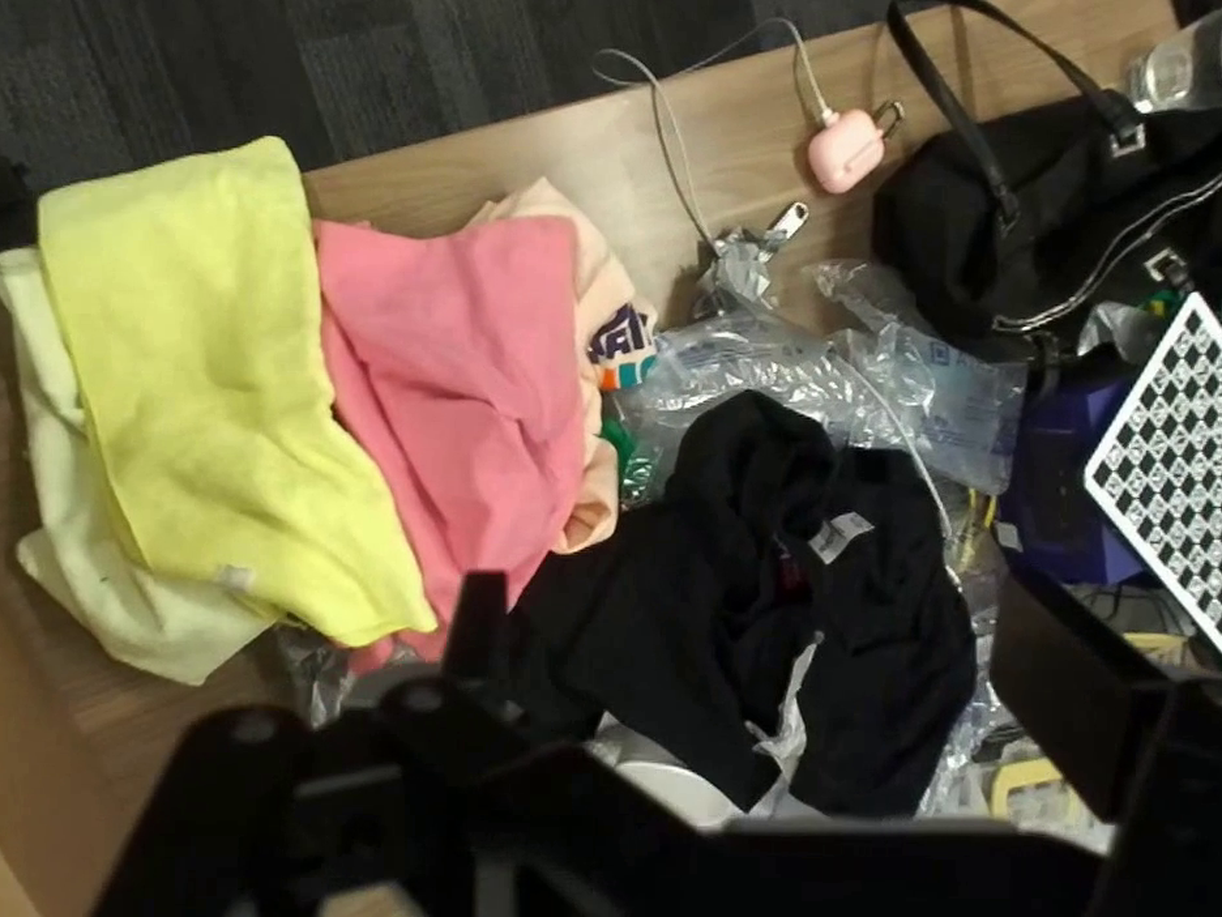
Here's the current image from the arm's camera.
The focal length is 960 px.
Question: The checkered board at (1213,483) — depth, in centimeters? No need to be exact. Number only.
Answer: 86

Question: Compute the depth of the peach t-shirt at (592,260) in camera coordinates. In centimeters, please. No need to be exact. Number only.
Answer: 65

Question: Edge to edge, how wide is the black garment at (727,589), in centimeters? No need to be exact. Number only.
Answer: 25

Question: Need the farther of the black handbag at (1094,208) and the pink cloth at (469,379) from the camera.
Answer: black handbag

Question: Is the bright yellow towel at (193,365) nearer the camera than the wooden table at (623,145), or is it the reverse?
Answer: bright yellow towel

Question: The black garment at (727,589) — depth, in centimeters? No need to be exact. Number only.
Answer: 64

